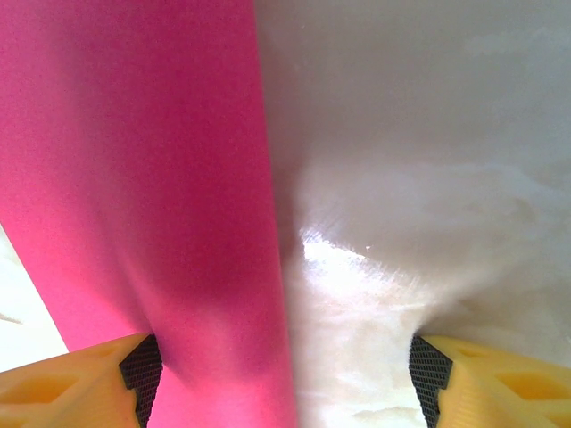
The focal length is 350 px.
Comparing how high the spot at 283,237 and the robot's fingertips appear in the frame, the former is higher.
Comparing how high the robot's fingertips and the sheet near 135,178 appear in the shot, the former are lower.
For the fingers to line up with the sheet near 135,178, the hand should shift 32 millimetres left.
